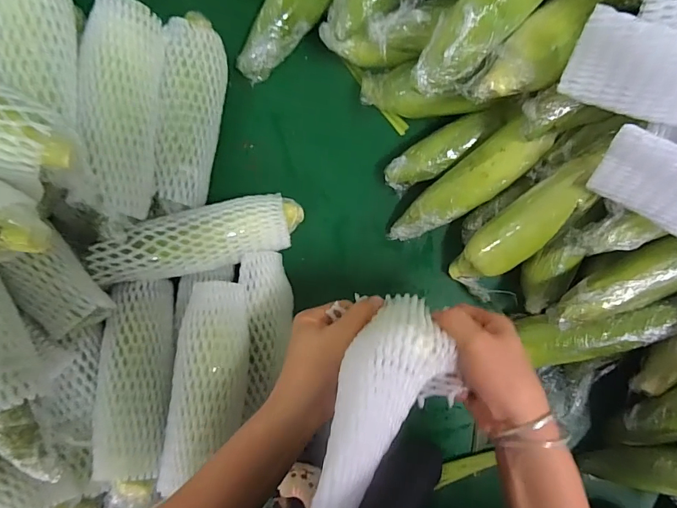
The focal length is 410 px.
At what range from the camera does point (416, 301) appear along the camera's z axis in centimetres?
35.8

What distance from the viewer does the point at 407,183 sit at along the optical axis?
0.488 m

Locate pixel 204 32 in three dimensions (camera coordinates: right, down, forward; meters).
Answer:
(-0.143, -0.243, 0.502)

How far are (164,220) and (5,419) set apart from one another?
217mm

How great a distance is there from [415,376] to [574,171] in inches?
9.92

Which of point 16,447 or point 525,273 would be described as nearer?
point 16,447

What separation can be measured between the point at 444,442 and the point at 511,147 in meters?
0.354

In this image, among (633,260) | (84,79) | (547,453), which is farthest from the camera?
(84,79)

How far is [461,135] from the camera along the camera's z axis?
0.465 metres

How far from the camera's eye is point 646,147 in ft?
0.989

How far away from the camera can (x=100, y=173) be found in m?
0.429

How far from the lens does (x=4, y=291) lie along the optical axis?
1.308 feet

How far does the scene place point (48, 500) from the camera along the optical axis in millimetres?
404

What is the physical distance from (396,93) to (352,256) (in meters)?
0.194

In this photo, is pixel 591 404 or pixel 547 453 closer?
pixel 547 453

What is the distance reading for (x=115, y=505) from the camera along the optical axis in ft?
1.325

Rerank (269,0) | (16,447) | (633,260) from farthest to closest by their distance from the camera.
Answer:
(269,0) → (633,260) → (16,447)

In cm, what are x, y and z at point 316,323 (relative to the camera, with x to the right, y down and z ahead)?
(-1.6, 6.0, 35.2)

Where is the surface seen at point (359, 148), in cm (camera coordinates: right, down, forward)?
(2.9, -12.9, 52.5)

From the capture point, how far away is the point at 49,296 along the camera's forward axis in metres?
0.419

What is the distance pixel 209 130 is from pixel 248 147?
5.1cm

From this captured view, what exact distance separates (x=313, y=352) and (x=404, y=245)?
0.757 feet

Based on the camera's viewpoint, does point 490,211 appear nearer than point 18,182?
No
